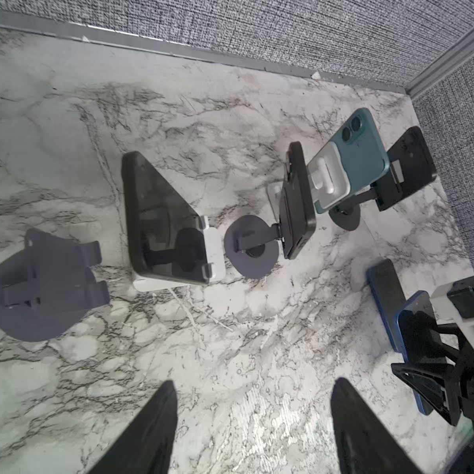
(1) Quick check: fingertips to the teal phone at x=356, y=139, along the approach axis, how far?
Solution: It's 9.5 in.
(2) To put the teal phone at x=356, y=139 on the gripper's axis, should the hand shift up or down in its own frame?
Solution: You'd move up.
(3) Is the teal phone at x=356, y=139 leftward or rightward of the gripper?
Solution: Right, judging by the image.
